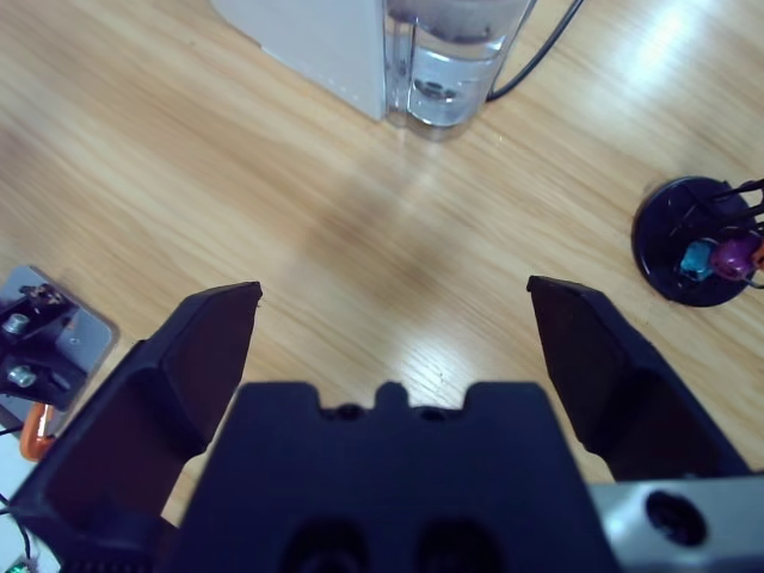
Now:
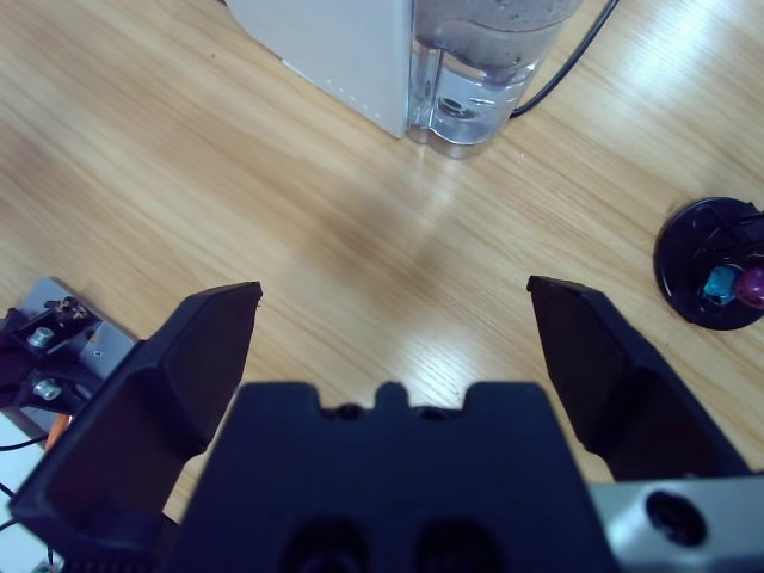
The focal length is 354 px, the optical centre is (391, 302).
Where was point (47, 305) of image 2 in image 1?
[22, 290]
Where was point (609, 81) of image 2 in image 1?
[583, 65]
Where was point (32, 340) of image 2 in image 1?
[7, 326]
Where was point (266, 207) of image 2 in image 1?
[246, 191]
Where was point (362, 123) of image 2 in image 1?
[342, 108]
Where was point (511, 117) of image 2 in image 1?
[488, 100]
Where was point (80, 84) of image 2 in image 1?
[61, 73]
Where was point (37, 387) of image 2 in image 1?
[12, 373]
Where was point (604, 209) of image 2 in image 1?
[582, 190]
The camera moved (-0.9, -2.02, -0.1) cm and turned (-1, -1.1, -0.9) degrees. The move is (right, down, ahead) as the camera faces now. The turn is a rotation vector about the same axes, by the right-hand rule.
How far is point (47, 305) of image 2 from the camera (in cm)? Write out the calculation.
Match in image 1: (22, 290)
Lens distortion: too large to triangulate
Estimated depth ~ 26.7 cm
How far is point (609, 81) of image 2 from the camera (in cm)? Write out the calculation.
Match in image 1: (583, 65)
Lens distortion: small
With the camera's turn undone = (583, 65) rotated by (1, 1.1, 0.9) degrees = (598, 56)
Parallax in y = 56 - 81 = -25 px
Pixels from centre = 56 - 302 = -246 px
Depth = (focal length * move down - pixels from centre * move ahead) / parallax = (354 * (-2.02) - (-246) * (-0.1)) / (-25) = (-715.08 - 24.6) / (-25) = -739.68 / (-25) = 29.6 cm
